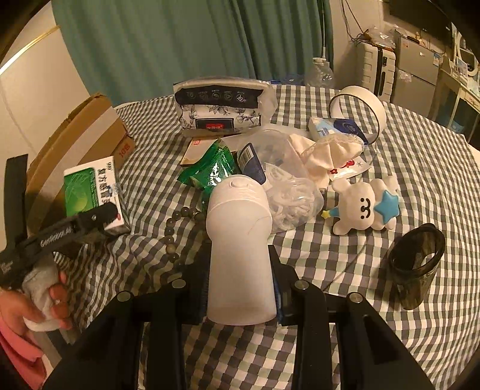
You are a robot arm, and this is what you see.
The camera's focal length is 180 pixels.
The horizontal direction the tape roll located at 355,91 must move in the image to reach the cardboard box located at 92,133 is left.
Since the white bottle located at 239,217 won't move, the cardboard box located at 92,133 must go to the right in the image to meet it.
toward the cardboard box located at 92,133, the camera-relative depth direction for the white bottle: farther
Sliding the white bottle over to the tape roll would move it in the image in this vertical direction: up.
Relative to the white bottle, the tape roll in camera depth is farther.
Looking at the image, the white bottle is positioned relative to the cardboard box located at 92,133 in this vertical direction: down.
